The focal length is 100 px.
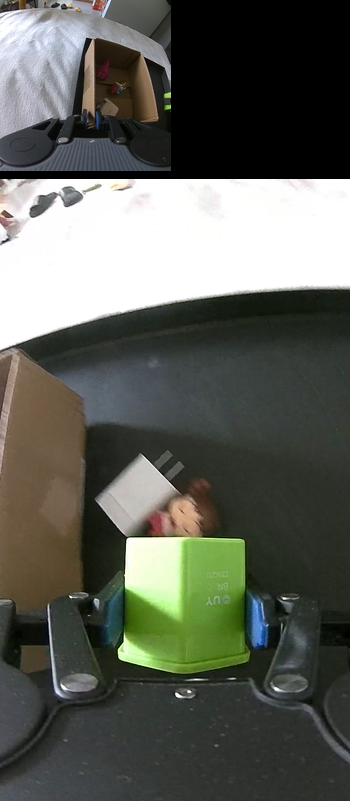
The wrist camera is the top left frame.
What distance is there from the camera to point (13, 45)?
11.93 inches

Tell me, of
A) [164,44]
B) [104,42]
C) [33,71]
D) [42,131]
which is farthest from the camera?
[164,44]

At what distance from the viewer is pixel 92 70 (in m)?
0.19

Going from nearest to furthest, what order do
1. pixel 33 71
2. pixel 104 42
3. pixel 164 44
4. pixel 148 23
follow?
pixel 104 42 → pixel 33 71 → pixel 164 44 → pixel 148 23

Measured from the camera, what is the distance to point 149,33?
1.33m

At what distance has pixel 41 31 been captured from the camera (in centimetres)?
37.1

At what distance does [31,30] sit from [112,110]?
0.48 m

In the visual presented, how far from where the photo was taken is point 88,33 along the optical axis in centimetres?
41.2

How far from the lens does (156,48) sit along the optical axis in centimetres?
53.3

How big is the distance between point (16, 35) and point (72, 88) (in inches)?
15.58

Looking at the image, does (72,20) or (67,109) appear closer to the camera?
(67,109)

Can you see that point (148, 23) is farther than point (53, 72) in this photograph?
Yes

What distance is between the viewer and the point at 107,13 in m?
1.23

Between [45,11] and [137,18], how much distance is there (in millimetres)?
1437

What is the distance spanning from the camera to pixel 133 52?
0.25 m

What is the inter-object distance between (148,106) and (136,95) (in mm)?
57

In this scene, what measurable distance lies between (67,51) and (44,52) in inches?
3.35

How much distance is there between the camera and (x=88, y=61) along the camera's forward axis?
22.0 centimetres

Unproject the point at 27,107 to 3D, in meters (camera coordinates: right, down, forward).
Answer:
(-0.154, 0.056, 0.221)

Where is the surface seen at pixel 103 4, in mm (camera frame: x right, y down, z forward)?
(312, -1597, 1418)

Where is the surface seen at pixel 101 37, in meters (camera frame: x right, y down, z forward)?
(0.071, -0.227, 0.420)

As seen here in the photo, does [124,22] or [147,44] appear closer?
[147,44]

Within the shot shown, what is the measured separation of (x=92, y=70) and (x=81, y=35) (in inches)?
11.29
